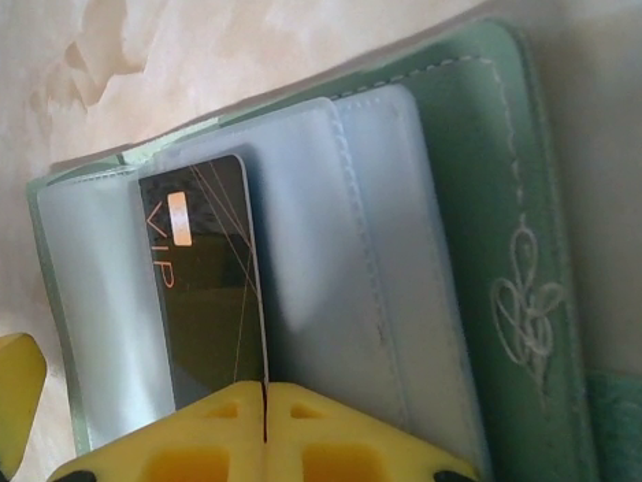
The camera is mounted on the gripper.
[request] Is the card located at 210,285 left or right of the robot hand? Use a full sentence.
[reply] Horizontally, the card located at 210,285 is offset from the gripper to the left.
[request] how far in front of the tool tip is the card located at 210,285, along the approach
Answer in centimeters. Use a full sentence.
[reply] Depth-wise, along the approach, the card located at 210,285 lies in front of the fingers by 2.3 centimeters.
